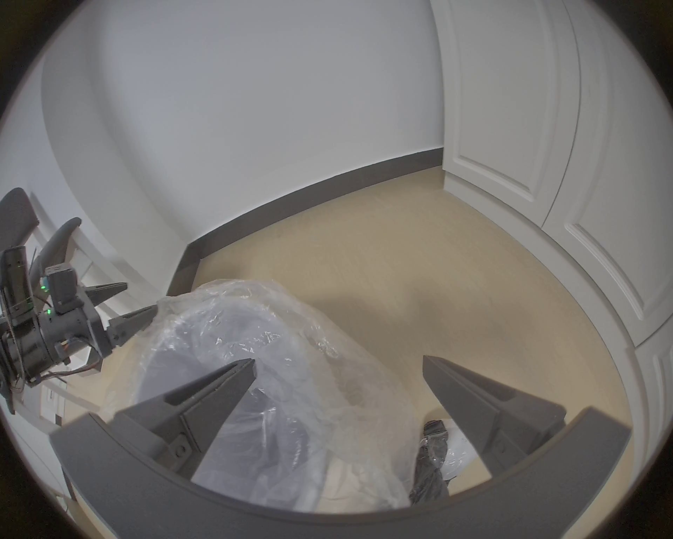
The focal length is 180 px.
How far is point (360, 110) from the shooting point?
0.517 metres

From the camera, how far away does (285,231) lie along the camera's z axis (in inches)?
26.24

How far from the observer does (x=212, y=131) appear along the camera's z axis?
41.9 centimetres

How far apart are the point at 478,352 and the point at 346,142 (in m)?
0.742

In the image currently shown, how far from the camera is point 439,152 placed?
0.704 metres

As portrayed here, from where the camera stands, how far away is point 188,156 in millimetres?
436

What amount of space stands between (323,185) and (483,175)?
0.565 metres

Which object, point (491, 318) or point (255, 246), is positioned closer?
point (491, 318)

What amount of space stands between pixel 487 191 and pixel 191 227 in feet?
3.463

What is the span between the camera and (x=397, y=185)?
710 mm

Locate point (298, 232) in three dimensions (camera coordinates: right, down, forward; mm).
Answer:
(-135, -134, 638)

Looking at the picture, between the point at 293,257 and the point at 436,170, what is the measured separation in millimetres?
788

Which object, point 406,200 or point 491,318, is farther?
point 406,200

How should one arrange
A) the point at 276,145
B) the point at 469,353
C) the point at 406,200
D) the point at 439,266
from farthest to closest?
the point at 406,200 → the point at 276,145 → the point at 439,266 → the point at 469,353

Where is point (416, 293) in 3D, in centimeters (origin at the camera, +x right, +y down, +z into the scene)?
(17.9, 5.2, 38.3)

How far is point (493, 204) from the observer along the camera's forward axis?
16.87 inches

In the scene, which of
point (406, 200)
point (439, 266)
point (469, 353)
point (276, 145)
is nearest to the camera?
point (469, 353)

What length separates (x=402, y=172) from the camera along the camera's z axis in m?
0.740

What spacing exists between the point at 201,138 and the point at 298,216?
46.2 centimetres

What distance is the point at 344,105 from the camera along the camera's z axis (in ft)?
1.616

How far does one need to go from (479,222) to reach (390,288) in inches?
15.07

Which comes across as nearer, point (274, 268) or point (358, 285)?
point (358, 285)

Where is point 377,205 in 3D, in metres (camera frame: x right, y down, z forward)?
(0.151, -0.236, 0.636)
